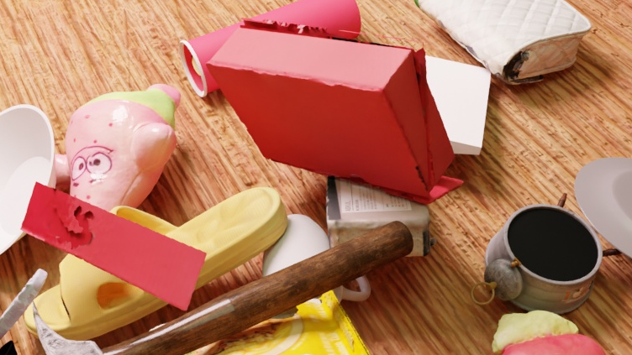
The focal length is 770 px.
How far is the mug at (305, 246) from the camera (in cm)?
72.9
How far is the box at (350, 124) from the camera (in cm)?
77.3
